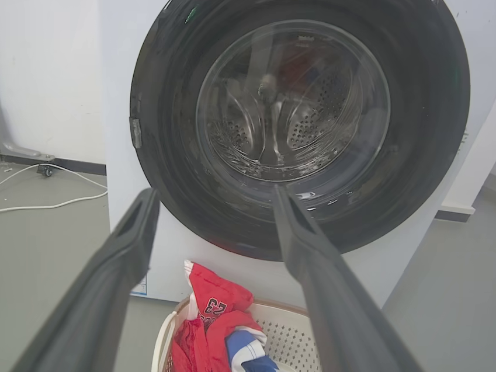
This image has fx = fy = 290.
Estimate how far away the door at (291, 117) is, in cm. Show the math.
Physical span ≈ 48.6 cm
Edge pixels: (129, 117), (467, 117)
Apparent span = 467 - 129 = 338 px
Distance = focal length × physical span / apparent span = 290 × 48.6 / 338 = 41.7 cm
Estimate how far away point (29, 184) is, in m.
1.084
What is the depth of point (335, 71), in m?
0.438
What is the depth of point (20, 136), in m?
1.153
